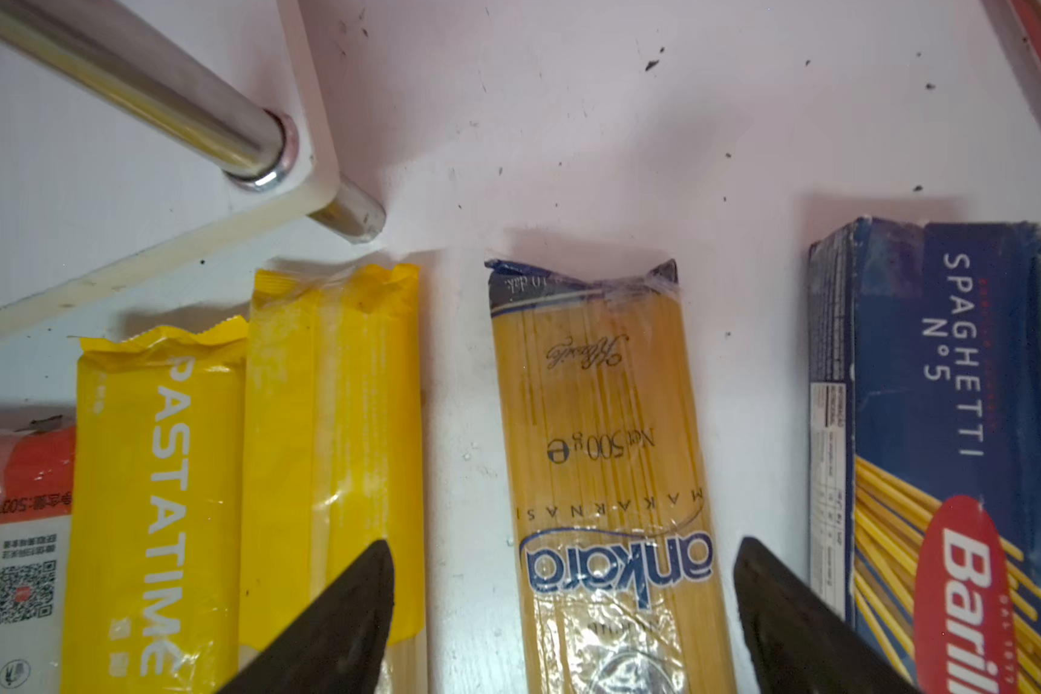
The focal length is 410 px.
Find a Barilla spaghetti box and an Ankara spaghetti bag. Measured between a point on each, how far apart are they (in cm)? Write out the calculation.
Barilla spaghetti box: pixel (956, 376), depth ≈ 14.4 cm
Ankara spaghetti bag: pixel (603, 420), depth ≈ 17.3 cm
Offset in the image plane ≈ 12.4 cm
Depth offset = 17.3 - 14.4 = 2.9 cm
Total distance = √(offset in the image plane² + depth offset²) = √(12.4² + 2.9²) = 12.7 cm
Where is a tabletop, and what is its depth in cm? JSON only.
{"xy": [628, 125], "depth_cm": 20.7}
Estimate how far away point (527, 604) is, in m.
0.168
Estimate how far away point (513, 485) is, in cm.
17.5
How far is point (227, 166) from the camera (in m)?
0.140
